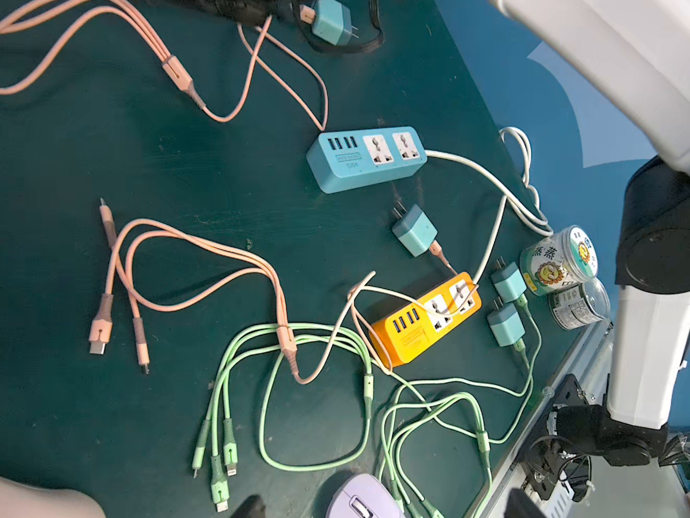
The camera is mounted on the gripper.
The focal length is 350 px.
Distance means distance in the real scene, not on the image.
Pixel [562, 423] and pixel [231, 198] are 47.6 centimetres apart.
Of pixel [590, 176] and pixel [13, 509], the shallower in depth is pixel [13, 509].
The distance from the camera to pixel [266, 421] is 29.0 centimetres.
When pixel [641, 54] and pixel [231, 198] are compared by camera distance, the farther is pixel [231, 198].
